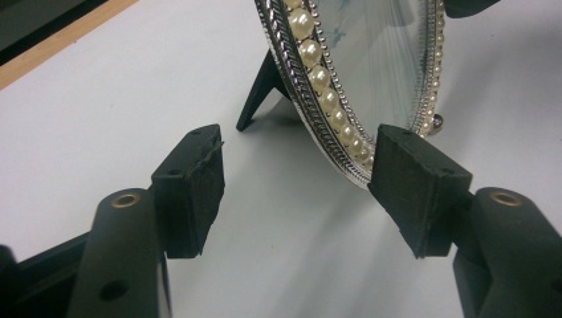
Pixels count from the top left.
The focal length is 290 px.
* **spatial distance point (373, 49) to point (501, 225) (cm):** 8.6
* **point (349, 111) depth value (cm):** 10.1
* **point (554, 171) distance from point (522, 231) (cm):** 13.4
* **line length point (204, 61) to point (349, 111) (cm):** 19.4
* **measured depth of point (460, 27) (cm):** 24.0
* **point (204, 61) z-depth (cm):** 25.7
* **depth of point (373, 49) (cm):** 12.3
